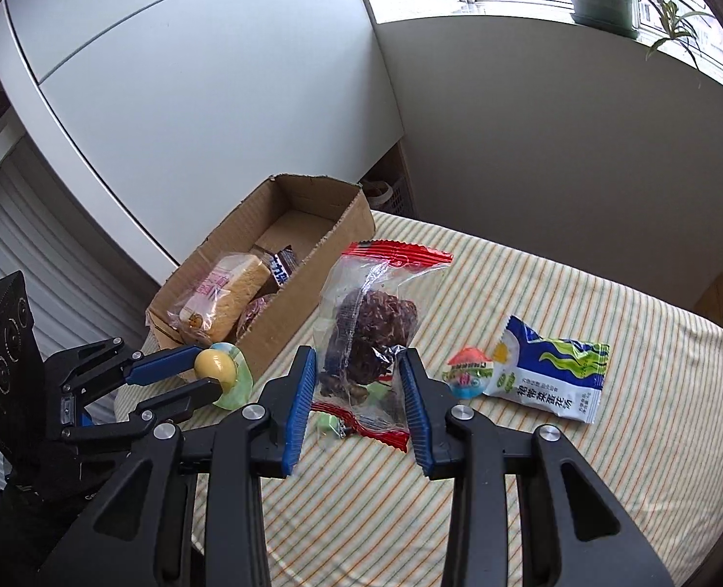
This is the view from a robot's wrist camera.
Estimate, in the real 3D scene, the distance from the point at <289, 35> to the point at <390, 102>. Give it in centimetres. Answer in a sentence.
A straight line from the point at <289, 35> to the point at <390, 102> would be 33.0 cm long.
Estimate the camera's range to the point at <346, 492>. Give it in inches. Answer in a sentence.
The point at <346, 492> is at a depth of 7.6 in.
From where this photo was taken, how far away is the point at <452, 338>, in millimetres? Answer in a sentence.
Along the camera's viewing axis, the point at <452, 338> is 243 mm out.
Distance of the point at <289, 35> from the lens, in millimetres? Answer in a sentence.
Measured from the camera, the point at <289, 35> is 353 mm away.
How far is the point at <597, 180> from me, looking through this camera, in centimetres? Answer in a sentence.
The point at <597, 180> is at a depth of 46.5 cm.
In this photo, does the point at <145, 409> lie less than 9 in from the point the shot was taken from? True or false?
True
